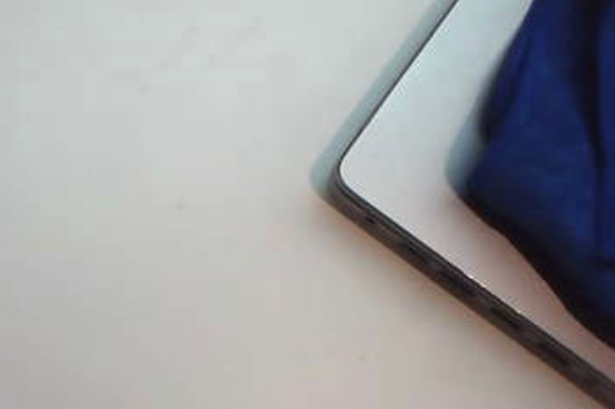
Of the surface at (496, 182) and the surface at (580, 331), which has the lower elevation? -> the surface at (580, 331)
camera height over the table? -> 0.301 m
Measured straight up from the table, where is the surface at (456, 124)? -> 0.020 m
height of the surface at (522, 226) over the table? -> 0.033 m
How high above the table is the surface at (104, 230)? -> 0.000 m
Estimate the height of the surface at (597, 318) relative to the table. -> 0.028 m
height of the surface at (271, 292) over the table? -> 0.000 m
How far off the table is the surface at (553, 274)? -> 0.024 m
